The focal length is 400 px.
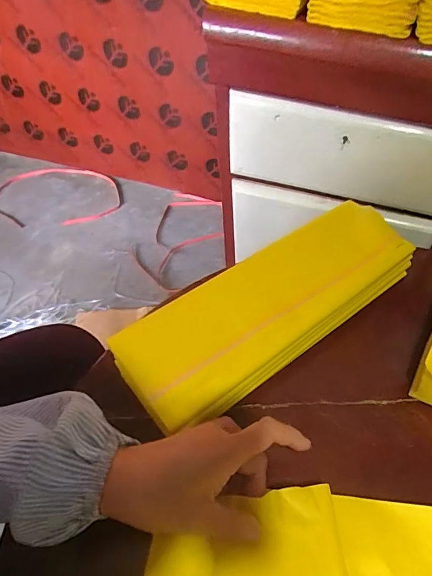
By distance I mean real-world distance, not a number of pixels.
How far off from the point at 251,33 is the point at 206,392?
42.5 cm

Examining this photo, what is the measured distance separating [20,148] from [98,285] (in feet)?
2.558

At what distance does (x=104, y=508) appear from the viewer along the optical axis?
0.887 feet

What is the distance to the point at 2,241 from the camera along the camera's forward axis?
1349mm

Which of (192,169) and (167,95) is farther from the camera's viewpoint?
(192,169)

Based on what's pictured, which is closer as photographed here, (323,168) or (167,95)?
(323,168)

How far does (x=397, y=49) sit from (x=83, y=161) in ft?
4.236

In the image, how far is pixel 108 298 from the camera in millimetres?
1195

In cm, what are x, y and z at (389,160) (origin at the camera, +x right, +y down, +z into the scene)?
(24.3, -17.6, 53.7)

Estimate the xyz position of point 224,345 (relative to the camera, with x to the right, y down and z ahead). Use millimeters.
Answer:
(10, 57, 389)

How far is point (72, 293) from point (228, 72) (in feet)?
2.602

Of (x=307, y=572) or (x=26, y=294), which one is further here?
(x=26, y=294)

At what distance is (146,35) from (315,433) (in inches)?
43.07

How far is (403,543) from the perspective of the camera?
0.937 feet

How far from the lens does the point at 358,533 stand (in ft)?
0.961

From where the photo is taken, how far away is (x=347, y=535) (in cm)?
29.2

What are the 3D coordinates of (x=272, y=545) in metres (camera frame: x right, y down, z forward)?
(0.044, 0.198, 0.289)

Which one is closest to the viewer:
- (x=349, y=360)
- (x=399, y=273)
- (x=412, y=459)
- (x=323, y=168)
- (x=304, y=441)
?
(x=304, y=441)

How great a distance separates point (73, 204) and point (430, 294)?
1215 mm

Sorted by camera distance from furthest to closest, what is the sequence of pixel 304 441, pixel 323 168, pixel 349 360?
pixel 323 168 > pixel 349 360 > pixel 304 441

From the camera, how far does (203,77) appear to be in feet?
3.640

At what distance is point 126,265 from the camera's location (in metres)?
1.253

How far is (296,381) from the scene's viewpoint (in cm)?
41.6
